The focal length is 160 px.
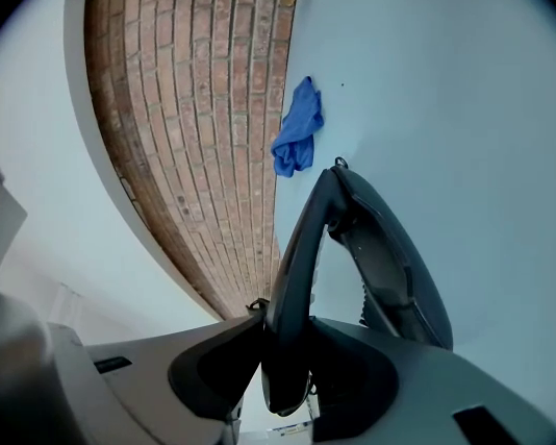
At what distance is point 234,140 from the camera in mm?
538

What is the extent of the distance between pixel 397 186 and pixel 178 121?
2.102 feet

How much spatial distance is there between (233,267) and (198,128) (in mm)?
902

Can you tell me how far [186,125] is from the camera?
46.7 centimetres

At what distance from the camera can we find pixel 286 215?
0.538 meters

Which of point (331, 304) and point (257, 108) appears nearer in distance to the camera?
point (331, 304)

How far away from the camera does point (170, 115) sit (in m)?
0.428

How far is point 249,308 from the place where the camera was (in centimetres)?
127.5

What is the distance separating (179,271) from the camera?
1.030 metres

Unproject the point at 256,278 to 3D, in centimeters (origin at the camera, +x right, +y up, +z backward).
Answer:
(-18.6, -47.8, -128.2)

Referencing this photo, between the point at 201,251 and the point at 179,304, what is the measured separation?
26.50 inches

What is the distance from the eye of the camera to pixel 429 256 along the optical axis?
0.087m

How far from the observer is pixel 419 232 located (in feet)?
0.318

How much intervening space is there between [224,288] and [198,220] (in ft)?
2.707

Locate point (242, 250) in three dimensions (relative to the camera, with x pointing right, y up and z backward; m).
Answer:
(-0.232, -0.178, -0.986)

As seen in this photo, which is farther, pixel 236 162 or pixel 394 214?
pixel 236 162

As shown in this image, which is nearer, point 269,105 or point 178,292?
point 269,105
